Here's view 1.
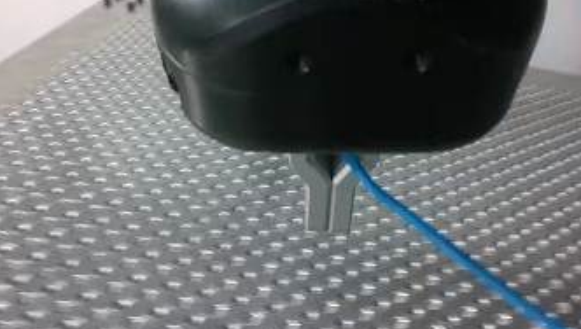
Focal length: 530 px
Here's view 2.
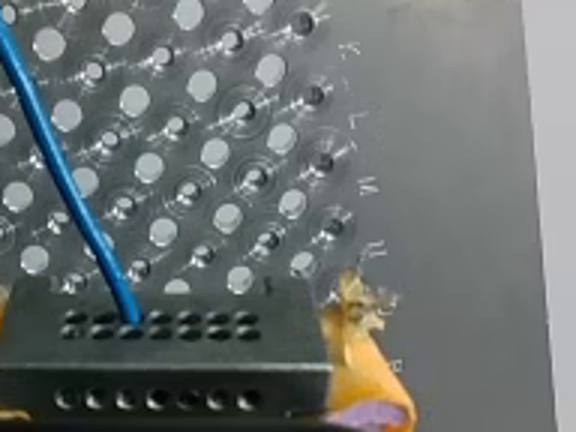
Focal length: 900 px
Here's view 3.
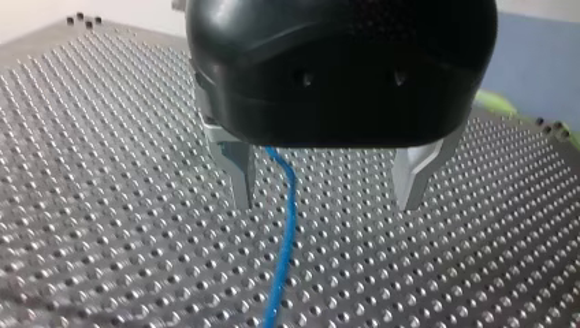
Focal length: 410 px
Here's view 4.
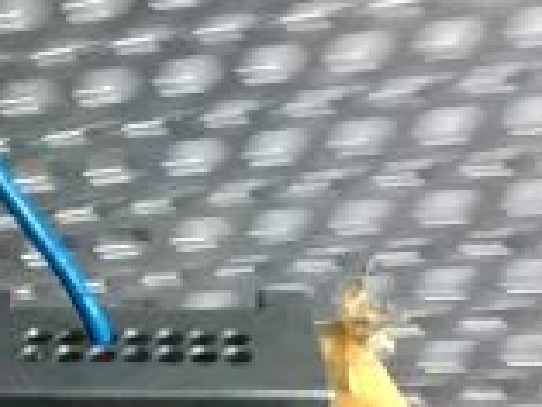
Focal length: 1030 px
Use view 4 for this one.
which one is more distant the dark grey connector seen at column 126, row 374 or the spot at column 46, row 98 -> The spot at column 46, row 98.
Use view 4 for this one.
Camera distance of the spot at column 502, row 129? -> 0.254 m.
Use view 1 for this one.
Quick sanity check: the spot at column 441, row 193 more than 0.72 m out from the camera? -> No.
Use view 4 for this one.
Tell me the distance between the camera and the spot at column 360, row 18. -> 0.246 m.
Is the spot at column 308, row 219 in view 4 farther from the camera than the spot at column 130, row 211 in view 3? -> No.
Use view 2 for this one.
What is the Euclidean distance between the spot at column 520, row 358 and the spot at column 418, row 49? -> 0.104 m.
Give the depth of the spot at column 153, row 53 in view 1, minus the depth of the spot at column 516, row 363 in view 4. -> 0.289 m.
